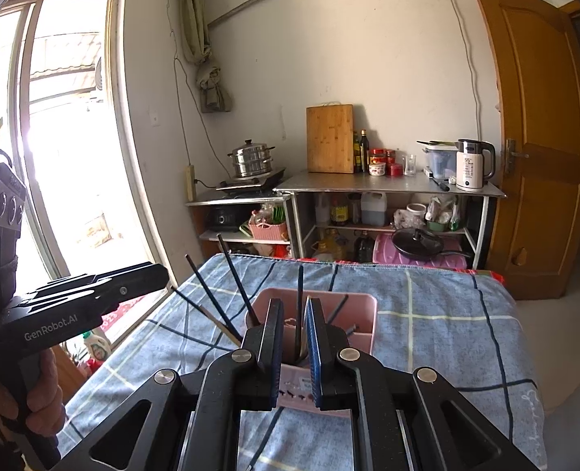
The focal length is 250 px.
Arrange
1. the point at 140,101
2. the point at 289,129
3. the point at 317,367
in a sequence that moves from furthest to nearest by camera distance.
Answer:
the point at 289,129 → the point at 140,101 → the point at 317,367

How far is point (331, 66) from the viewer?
4.312 ft

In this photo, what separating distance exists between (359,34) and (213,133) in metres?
1.251

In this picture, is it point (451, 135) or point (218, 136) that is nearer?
point (451, 135)

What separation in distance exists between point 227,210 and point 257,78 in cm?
96.9

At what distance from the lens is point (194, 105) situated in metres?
1.484

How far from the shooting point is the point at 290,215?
1.355 metres

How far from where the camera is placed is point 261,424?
0.263 metres

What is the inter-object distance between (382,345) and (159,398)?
0.379 metres

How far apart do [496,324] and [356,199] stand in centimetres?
126.5

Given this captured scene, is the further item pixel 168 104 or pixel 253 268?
pixel 168 104

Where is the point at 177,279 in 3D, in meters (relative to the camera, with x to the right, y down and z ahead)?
(-0.757, 0.290, 1.544)

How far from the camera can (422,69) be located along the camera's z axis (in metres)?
1.105

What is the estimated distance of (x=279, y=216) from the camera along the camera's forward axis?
1419 mm

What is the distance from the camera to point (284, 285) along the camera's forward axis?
0.552 meters

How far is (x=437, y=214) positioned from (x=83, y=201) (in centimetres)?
388.4

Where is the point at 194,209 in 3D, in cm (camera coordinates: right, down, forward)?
(-64.7, -18.2, 160.7)

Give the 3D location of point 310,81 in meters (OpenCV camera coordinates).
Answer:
(0.132, -1.008, 1.410)

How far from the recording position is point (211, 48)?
1.470 m

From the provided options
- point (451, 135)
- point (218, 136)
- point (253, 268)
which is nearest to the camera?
point (253, 268)

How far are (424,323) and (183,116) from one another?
1693mm

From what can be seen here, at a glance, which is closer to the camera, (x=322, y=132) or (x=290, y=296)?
(x=290, y=296)

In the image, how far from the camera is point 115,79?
3.187 feet
